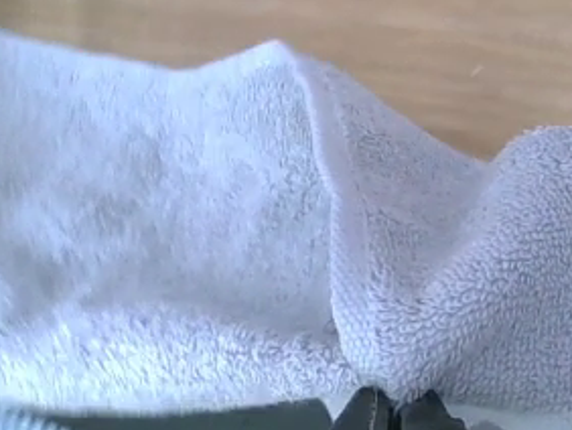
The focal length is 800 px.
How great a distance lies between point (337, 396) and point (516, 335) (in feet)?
0.12

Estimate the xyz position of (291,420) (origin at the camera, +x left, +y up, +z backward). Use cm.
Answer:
(-0.3, -11.1, -42.6)

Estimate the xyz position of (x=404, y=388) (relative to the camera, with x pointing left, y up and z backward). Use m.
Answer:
(-0.021, -0.031, -0.137)

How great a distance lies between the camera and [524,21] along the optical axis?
1.218 ft

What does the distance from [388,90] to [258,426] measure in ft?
0.63

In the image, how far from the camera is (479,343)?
5.60 inches

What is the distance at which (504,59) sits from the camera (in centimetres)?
37.6

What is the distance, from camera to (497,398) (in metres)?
0.15

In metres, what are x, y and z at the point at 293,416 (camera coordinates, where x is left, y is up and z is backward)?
(-0.004, -0.109, -0.425)

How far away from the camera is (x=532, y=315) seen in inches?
5.78

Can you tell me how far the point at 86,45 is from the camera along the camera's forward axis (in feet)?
1.65

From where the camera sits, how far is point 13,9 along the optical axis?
0.53 m

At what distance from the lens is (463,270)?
145mm

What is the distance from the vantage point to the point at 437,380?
14.0 cm
